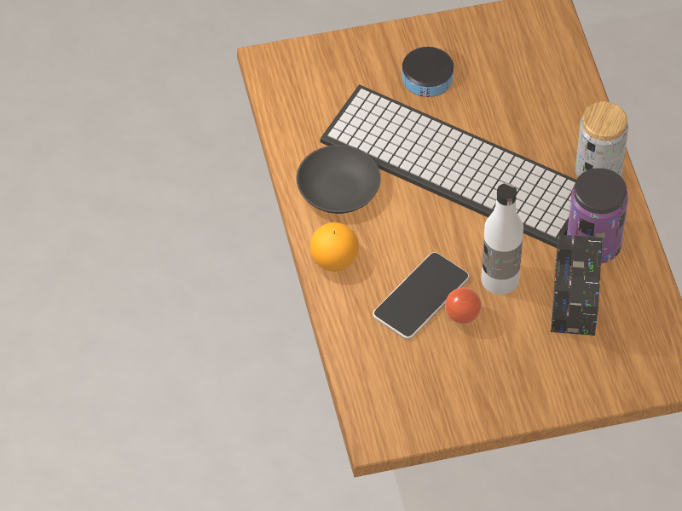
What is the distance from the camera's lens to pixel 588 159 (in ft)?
15.784

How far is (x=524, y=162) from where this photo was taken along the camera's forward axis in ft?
16.018

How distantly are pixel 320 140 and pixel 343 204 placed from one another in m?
0.133

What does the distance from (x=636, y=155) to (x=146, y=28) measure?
0.994 m

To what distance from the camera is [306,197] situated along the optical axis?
15.849 feet

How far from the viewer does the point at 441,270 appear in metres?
4.764

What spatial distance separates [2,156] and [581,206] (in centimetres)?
147.9

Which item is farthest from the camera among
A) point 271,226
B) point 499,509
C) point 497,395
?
point 271,226

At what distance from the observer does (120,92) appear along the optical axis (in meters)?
5.839

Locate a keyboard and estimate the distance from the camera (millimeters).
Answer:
[452,162], 4878 millimeters

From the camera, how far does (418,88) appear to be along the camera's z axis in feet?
16.273

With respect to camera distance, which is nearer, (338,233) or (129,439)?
(338,233)

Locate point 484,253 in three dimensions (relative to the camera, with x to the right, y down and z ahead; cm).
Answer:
(22.3, -0.3, 469.0)

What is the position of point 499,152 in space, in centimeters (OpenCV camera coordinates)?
(25.7, -16.6, 489.0)

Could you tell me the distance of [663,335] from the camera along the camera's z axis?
4.702 m

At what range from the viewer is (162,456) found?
210.89 inches

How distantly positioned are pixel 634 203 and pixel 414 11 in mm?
1221

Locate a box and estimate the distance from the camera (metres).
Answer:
(576,284), 4.661 metres

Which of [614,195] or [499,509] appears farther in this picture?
[499,509]
